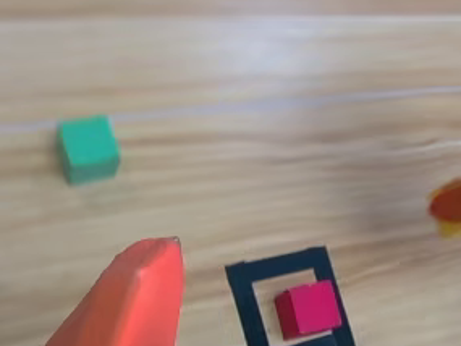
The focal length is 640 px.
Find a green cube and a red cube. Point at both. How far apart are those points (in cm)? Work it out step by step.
Green cube: pixel (89, 147), depth: about 50.9 cm
Red cube: pixel (309, 308), depth: about 54.3 cm
Difference across the image: about 22.0 cm
Depth difference = 54.3 - 50.9 = 3.4 cm
Straight-line distance = sqrt(difference across the image^2 + depth difference^2) = sqrt(22.0^2 + 3.4^2) = 22.3 cm
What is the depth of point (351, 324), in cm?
59.3
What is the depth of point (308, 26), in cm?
69.2
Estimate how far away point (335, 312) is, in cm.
55.3
